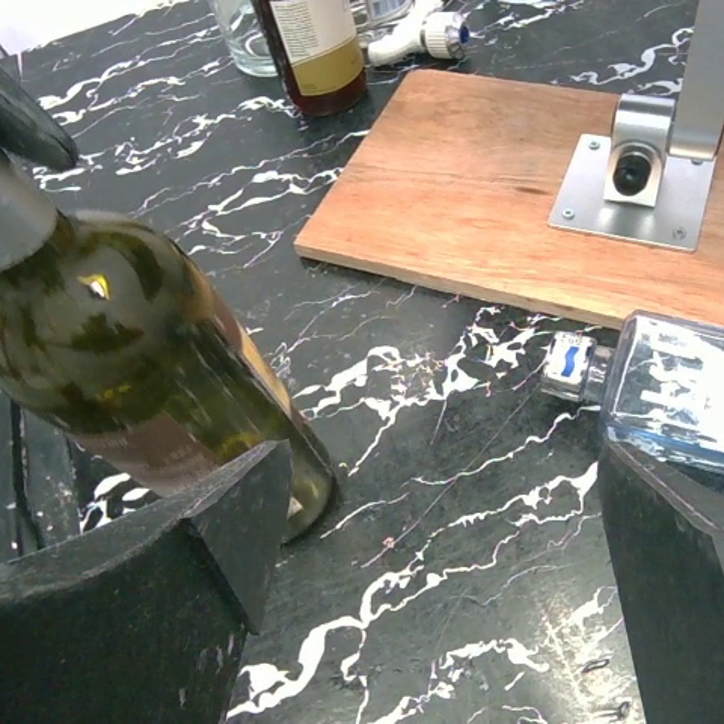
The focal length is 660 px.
Question: If the robot picked up the wooden board at (430, 217), which horizontal direction would it need to carry it to reach the wine bottle at (115, 347)?
Answer: Left.

Question: If the wooden board at (430, 217) stays put, does the wine bottle at (115, 347) need a nudge closer to the camera or farther from the camera to meet it?
Answer: Farther.

Question: Moving the wooden board at (430, 217) toward the wine bottle at (115, 347): up or down, as seen in the picture?
Answer: Down.

